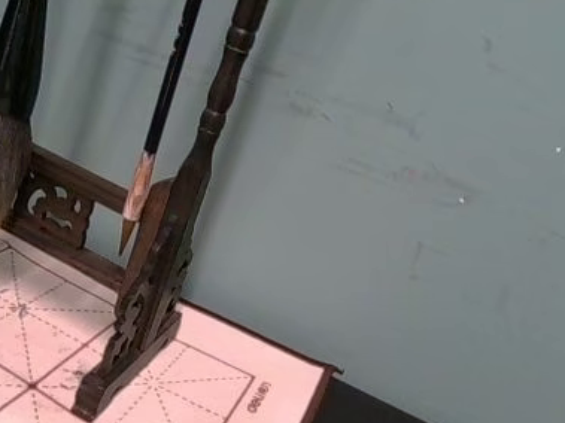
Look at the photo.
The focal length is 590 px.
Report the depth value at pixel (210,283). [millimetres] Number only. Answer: 435
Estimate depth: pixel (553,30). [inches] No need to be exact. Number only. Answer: 14
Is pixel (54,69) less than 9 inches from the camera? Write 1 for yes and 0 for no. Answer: 0
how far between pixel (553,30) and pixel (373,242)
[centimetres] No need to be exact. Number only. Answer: 16
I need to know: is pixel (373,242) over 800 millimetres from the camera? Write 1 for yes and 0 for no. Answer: 0
